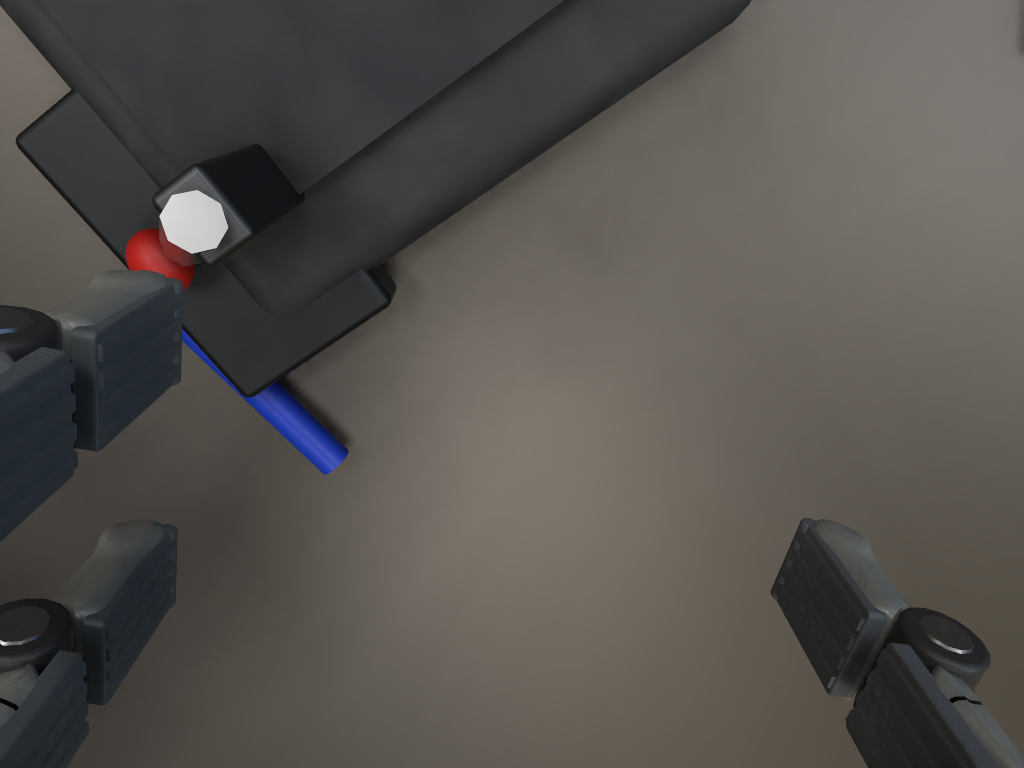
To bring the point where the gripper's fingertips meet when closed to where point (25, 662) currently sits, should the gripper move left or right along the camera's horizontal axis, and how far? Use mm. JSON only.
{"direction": "left", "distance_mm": 74}

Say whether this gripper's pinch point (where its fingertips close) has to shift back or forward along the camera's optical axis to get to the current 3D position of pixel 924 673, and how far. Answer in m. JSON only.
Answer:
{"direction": "back", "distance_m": 0.037}

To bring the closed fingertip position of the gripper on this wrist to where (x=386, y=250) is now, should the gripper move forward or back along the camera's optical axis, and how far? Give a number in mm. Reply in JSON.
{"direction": "forward", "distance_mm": 135}

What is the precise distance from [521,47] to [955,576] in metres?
0.35

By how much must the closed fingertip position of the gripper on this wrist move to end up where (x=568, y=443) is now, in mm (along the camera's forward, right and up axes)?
(201, 31, -3)

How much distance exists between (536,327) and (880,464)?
0.19 m

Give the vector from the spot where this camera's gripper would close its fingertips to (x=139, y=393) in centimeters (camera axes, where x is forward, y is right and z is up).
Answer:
(-3.0, -5.9, 2.4)

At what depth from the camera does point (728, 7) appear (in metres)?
0.25

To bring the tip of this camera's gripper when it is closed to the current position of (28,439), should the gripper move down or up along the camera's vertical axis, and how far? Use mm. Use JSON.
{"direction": "up", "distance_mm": 19}

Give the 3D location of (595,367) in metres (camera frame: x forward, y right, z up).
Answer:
(0.337, 0.039, 0.008)

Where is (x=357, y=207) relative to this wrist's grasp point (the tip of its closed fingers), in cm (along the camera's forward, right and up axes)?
(12.4, -5.5, 9.3)

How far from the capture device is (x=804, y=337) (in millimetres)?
333

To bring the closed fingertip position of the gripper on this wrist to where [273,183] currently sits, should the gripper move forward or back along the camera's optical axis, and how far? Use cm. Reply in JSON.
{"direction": "forward", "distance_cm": 9.8}

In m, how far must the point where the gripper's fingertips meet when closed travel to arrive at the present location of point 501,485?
0.21

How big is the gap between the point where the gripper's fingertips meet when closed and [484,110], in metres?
0.17

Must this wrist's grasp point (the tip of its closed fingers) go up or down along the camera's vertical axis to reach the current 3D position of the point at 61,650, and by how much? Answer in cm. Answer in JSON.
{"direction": "down", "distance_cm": 1.8}

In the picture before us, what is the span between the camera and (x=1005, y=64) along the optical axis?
289 millimetres

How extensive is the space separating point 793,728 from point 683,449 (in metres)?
0.21

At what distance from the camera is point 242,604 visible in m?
0.39

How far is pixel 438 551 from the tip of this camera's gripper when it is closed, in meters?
0.23
